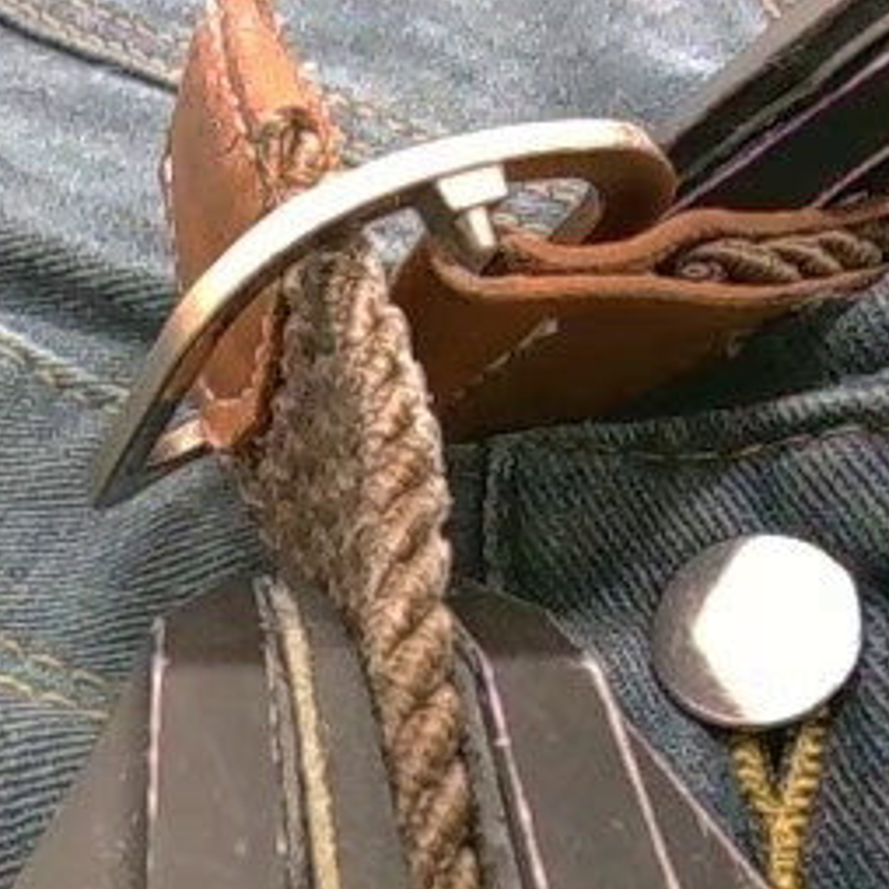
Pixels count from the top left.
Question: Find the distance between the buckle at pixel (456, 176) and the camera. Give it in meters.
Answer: That's 0.088 meters.

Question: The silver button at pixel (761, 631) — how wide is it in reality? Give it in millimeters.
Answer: Maybe 15 millimeters.

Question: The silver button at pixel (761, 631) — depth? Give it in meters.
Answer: Roughly 0.103 meters.

